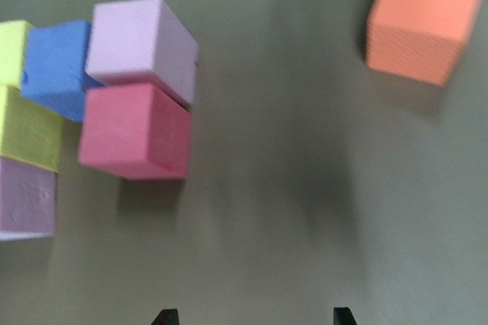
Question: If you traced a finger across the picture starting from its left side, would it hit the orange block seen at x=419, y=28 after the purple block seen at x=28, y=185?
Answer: Yes.

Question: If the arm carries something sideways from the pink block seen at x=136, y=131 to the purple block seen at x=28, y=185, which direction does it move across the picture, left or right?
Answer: Left.

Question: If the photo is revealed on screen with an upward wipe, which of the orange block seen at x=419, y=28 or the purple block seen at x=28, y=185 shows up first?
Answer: The purple block.

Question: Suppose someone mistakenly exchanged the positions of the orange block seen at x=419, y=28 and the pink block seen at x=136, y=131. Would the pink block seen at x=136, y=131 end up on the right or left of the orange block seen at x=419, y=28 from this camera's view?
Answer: Right.

